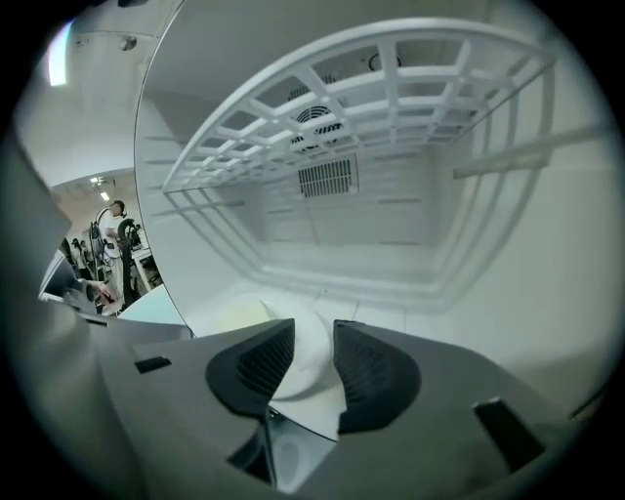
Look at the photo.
As far as I can tell, point (375,141) is 12.6 centimetres from the camera.
The range from the camera to point (248,159) is 14.2 centimetres.
As the crow flies, point (210,294) to point (248,159) is 23.2 centimetres.
Point (368,215) and point (315,264) differ in depth, and the closer of them is point (368,215).
The camera sees point (221,258) at a depth of 24.8 centimetres.
Point (375,141) and point (315,264) sit about 21.0 centimetres from each other.
The actual distance between point (368,215) and point (388,195) is close to 3.8 centimetres.
